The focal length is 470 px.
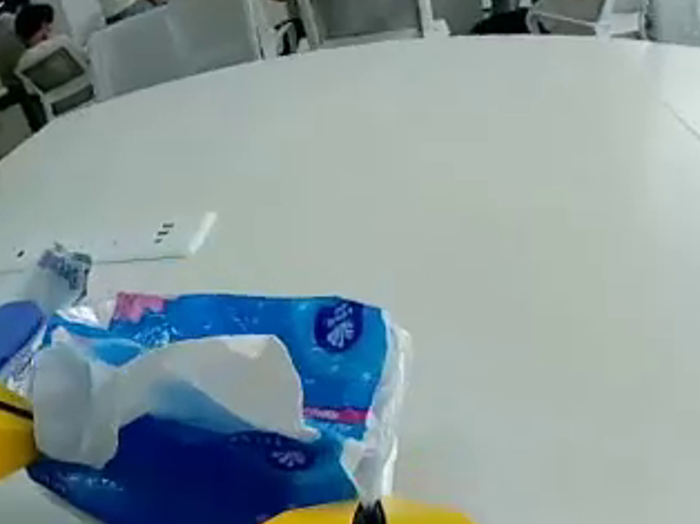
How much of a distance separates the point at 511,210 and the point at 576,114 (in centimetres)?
21.0

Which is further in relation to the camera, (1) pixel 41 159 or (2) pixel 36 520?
(1) pixel 41 159

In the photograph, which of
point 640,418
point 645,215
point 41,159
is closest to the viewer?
point 640,418

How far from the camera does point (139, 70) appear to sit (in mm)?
1064

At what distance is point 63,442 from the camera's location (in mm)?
126

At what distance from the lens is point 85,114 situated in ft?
3.012

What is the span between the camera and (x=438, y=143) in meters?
0.428

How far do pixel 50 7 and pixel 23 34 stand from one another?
0.230 metres

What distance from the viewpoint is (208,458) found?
0.117 meters

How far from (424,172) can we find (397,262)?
11.9cm

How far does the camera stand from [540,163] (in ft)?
1.223

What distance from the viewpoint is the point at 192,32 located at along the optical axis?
1.029m

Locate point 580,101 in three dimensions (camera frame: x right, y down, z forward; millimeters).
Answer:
(261, -187, 473)

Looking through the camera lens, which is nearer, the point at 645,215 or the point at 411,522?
the point at 411,522

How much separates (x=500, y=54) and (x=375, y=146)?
36.6 cm

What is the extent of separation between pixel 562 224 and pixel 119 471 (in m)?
0.297

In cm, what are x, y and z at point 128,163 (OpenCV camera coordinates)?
(-28.2, -12.8, 54.9)

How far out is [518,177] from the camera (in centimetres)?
35.9

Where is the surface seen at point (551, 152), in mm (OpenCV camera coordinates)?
(178, -99, 386)

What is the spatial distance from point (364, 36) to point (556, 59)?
1084 millimetres

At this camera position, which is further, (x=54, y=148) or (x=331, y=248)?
(x=54, y=148)

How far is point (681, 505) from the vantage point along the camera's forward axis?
14.4 cm

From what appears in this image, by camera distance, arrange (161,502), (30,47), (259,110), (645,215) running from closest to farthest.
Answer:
(161,502) → (645,215) → (259,110) → (30,47)
